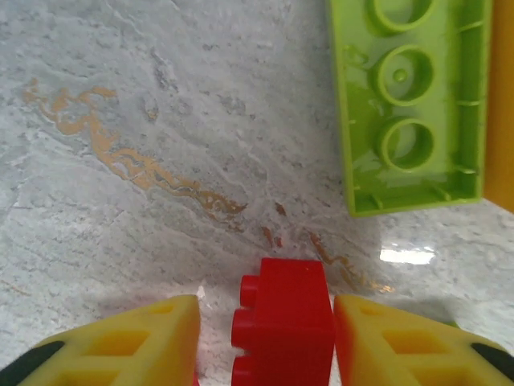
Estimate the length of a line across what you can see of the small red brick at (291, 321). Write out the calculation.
True span ~ 2.4 cm
Edge pixels: (233, 321), (333, 321)
Span in the image = 333 - 233 = 100 px
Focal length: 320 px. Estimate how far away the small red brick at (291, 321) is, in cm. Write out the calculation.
Depth = focal length * true span / span in the image = 320 * 2.4 / 100 = 7.7 cm
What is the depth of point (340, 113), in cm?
7.2
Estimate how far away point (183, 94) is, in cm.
8.6
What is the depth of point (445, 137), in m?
0.08
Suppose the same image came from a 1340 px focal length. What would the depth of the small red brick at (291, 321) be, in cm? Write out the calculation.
Depth = focal length * true span / span in the image = 1340 * 2.4 / 100 = 32.2 cm
